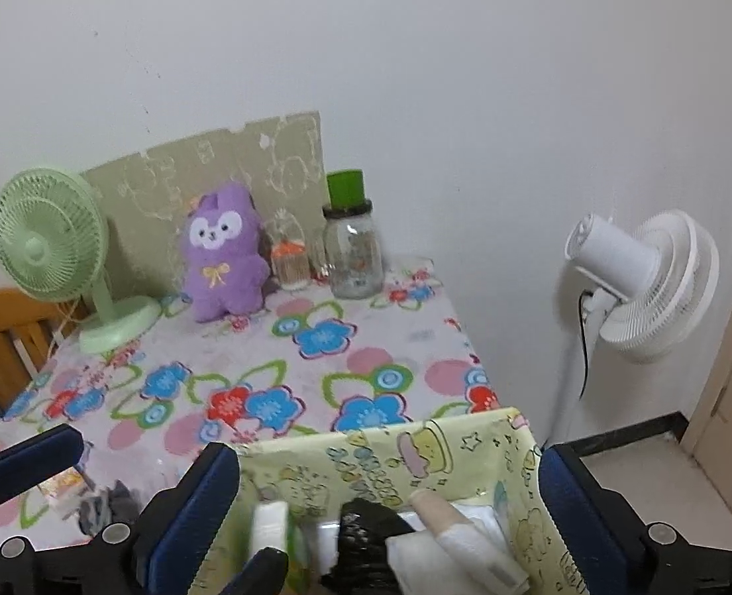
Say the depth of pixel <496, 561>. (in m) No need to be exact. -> 0.19 m.
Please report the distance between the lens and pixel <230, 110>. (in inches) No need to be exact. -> Approximately 24 in.
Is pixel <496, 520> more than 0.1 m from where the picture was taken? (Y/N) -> Y
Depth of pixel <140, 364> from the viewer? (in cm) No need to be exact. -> 52 cm, roughly.
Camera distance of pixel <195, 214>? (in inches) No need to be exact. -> Roughly 25 in.
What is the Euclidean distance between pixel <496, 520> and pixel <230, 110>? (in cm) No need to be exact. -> 68 cm
